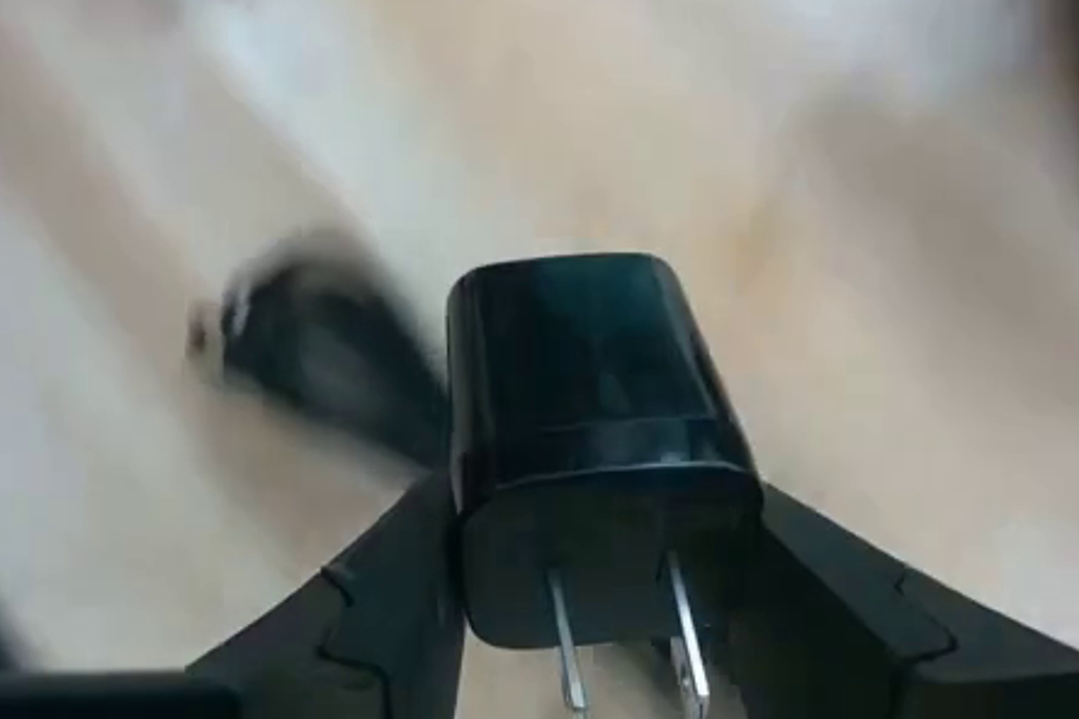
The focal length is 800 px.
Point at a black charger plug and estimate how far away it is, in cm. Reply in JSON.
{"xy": [608, 484], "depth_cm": 7.8}
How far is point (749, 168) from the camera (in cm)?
20.9
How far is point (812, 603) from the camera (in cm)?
7.4
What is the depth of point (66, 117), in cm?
22.4
